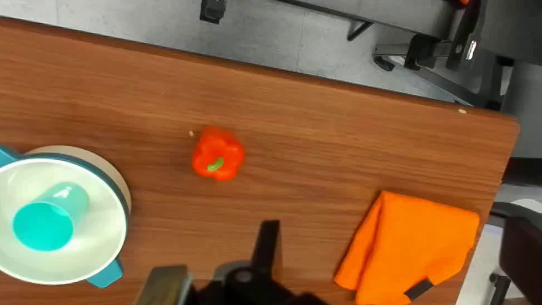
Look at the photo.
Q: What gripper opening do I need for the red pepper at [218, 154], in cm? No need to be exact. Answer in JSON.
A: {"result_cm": 5}
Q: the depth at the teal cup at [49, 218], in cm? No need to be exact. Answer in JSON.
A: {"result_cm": 35}
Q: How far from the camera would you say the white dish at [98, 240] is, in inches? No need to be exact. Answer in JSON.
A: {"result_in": 16}
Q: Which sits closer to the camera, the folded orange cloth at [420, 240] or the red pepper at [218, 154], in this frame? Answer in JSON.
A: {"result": "red pepper"}
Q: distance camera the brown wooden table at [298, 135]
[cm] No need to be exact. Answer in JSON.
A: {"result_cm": 45}
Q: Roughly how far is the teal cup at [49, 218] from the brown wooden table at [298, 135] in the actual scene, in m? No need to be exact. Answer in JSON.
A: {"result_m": 0.25}
